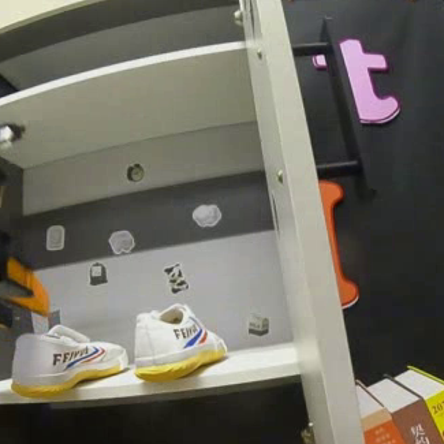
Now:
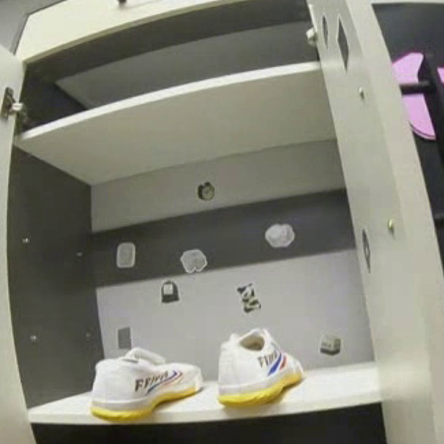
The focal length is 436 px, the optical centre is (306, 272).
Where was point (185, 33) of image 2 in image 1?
[118, 17]
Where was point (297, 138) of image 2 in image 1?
[222, 120]
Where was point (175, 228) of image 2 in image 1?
[104, 210]
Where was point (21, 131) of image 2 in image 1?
out of view
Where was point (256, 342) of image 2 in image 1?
[175, 316]
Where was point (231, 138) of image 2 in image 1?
[158, 119]
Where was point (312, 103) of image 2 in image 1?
[235, 83]
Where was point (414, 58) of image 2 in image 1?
[351, 44]
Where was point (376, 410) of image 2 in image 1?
[295, 384]
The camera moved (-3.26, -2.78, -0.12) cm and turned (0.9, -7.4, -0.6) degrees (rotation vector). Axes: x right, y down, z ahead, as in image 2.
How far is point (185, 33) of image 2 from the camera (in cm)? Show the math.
Match in image 1: (118, 17)
Lens distortion: too large to triangulate
Estimated depth ≈ 59.3 cm
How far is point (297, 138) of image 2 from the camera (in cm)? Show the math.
Match in image 1: (222, 120)
Lens distortion: too large to triangulate
Estimated depth ≈ 76.5 cm
